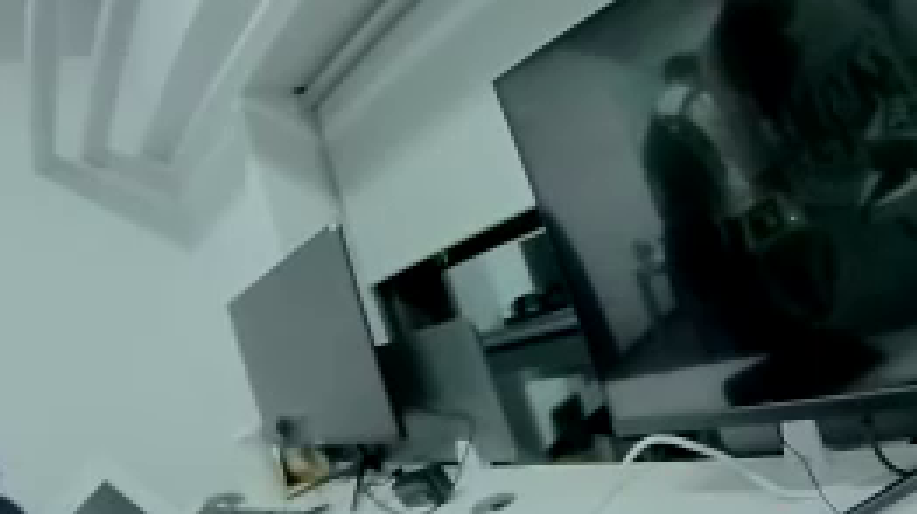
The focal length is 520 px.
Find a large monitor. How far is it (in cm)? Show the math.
Location: (302, 326)
Endpoints: (282, 265), (337, 446)
Apparent size = sqrt((337 - 282)**2 + (446 - 265)**2) = 189 px
True size ~ 35.6 cm
Depth = focal length * true size / apparent size = 520 * 35.6 / 189 = 97.9 cm
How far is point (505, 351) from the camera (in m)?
1.254
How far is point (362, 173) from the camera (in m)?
1.332
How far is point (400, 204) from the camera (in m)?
1.267
